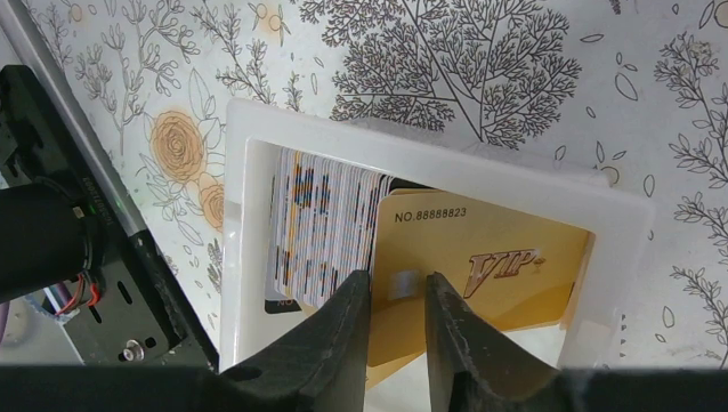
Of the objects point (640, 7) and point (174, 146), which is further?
point (174, 146)

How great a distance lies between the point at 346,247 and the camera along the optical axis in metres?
0.151

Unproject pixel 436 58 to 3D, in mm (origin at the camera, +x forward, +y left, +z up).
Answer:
(196, -29, 59)

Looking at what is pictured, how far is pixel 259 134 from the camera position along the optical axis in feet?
0.483

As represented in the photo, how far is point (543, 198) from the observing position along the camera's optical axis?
0.117 meters

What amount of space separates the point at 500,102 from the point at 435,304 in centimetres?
10.5

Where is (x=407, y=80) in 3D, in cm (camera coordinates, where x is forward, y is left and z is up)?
(20.4, -1.8, 5.2)

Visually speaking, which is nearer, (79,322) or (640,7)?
(640,7)

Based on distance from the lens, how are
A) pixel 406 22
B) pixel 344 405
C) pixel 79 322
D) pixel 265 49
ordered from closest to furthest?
pixel 344 405 < pixel 406 22 < pixel 265 49 < pixel 79 322

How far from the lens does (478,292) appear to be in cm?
15.2

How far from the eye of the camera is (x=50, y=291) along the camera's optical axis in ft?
1.182

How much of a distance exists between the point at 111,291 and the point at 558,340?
0.270 metres

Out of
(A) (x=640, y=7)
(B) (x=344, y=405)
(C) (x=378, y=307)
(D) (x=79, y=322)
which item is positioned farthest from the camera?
(D) (x=79, y=322)

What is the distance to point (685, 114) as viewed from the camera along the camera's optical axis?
6.28 inches

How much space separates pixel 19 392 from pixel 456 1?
0.187 meters

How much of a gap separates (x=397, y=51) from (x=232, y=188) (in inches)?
3.63

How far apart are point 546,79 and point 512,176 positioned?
3.06 inches

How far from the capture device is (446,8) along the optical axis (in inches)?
7.47

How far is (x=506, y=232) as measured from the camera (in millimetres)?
145

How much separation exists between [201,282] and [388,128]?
6.08 inches

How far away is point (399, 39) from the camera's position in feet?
0.662

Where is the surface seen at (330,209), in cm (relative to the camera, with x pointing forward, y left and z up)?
(15.0, 1.0, -0.1)

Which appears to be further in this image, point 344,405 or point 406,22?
point 406,22
